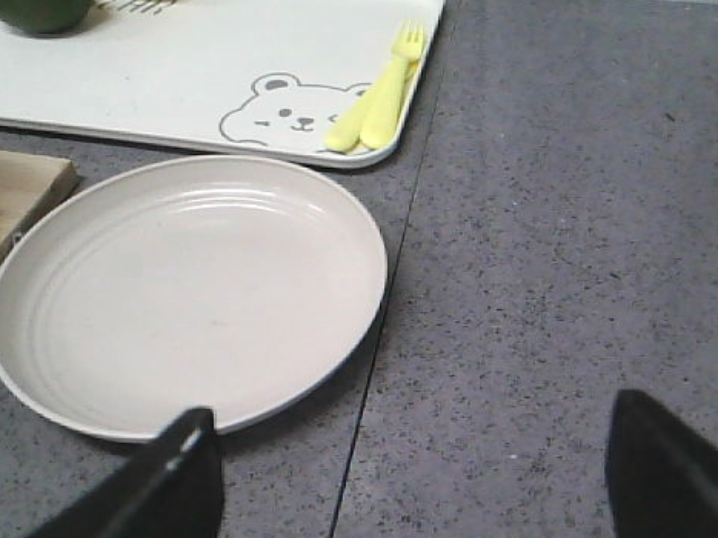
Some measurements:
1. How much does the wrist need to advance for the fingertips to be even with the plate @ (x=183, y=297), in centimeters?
27.7 centimeters
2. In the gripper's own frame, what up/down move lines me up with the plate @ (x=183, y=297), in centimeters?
Down 9.9 centimeters
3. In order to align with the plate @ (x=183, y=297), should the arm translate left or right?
Left
